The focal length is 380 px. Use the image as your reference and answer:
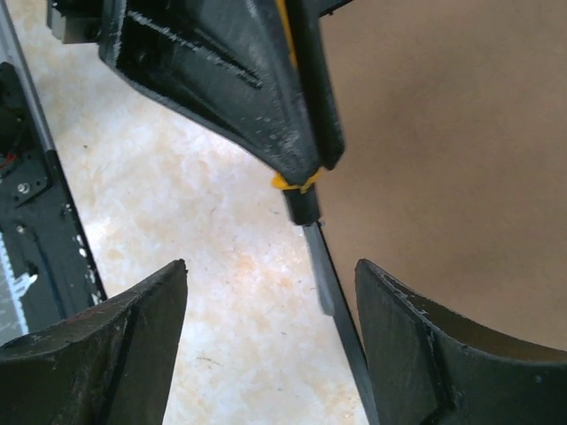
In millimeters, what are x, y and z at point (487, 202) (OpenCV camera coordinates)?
(174, -9, 326)

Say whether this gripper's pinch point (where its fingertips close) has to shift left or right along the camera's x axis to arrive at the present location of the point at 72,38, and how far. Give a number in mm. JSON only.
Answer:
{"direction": "left", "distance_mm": 68}

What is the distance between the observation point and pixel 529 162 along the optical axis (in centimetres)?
31.9

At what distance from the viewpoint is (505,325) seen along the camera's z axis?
0.314 m

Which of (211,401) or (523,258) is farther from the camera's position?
(211,401)

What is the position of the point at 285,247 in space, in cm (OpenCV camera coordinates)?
(0.2, 3.5, 38.7)

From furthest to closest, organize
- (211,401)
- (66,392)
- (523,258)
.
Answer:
(211,401) → (523,258) → (66,392)

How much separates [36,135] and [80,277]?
20.0 cm

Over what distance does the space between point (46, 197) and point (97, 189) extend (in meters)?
0.078

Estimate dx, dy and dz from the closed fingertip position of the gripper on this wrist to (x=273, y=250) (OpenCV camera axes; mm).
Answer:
(-6, 17, 242)

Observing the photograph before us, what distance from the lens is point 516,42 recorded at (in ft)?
1.089

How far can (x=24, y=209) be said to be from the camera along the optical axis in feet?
1.614

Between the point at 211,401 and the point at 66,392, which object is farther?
the point at 211,401

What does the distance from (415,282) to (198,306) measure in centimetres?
22.4

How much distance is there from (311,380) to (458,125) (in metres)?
0.273

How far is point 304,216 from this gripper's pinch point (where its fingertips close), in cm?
2.4

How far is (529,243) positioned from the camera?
31.4 cm

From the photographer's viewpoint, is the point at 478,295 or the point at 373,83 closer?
the point at 478,295

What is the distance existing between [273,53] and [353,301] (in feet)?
0.913

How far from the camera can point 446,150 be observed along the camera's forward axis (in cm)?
34.0

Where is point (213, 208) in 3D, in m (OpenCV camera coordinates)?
(-0.076, -0.004, 0.415)

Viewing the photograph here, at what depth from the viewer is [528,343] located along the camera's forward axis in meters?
0.075

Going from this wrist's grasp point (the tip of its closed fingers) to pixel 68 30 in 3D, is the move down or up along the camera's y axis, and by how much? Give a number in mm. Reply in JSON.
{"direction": "up", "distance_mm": 83}

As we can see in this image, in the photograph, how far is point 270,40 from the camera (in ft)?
0.377

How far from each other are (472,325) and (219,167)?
0.357m

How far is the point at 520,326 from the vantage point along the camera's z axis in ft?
1.019

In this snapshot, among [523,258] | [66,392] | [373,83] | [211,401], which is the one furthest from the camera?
[211,401]
